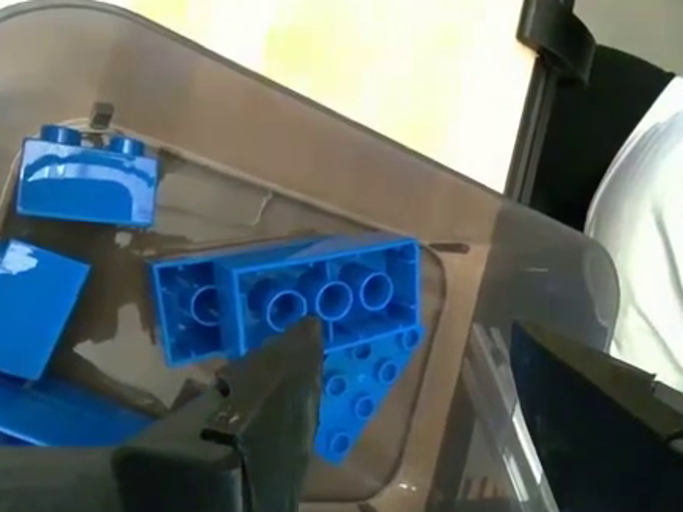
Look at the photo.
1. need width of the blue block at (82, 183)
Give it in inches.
About 0.7 inches.
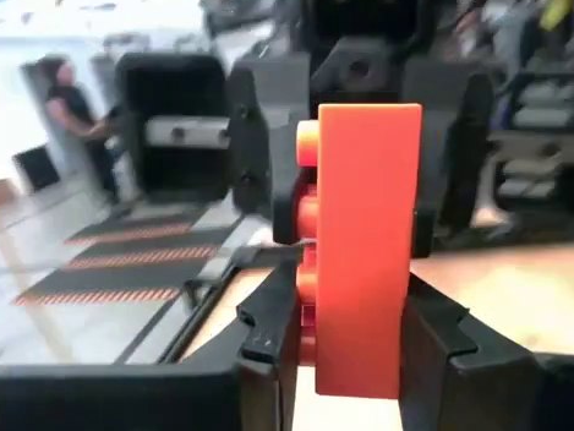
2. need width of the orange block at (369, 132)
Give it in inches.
About 0.7 inches.
